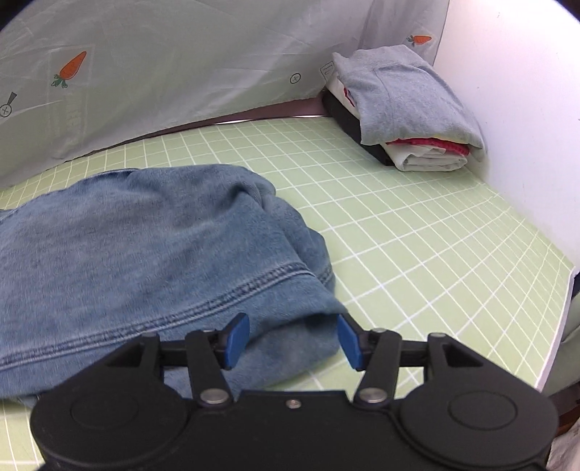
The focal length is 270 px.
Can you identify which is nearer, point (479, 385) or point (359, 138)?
point (479, 385)

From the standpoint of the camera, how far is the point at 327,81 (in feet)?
1.807

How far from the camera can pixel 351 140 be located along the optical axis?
1.777ft

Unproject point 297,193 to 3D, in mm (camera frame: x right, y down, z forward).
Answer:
(1, -80, 367)

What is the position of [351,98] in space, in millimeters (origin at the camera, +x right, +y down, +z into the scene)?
(102, -279, 432)

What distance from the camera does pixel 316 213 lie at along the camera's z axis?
1.123 ft

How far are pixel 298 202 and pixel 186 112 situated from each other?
0.308m

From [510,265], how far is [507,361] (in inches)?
7.48

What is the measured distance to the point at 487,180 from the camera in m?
0.544

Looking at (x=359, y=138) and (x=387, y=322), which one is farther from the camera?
(x=359, y=138)

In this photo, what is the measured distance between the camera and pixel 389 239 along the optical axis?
0.330 m

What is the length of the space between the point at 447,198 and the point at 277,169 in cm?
31.7

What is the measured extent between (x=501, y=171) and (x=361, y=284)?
541mm

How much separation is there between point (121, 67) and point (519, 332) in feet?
2.279

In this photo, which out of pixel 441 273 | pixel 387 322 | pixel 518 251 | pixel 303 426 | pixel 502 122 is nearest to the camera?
pixel 303 426

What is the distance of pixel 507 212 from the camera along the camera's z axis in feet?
1.546

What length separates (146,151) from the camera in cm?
40.7

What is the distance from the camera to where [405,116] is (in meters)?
0.371

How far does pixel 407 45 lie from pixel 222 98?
534 mm

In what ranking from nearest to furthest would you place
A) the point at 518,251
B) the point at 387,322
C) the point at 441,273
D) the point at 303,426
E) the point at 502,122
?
1. the point at 303,426
2. the point at 387,322
3. the point at 441,273
4. the point at 518,251
5. the point at 502,122

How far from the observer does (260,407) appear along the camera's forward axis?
5.2 cm

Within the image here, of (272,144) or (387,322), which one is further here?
(272,144)

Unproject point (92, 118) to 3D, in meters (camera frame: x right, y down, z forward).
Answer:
(-0.358, -0.233, 0.330)
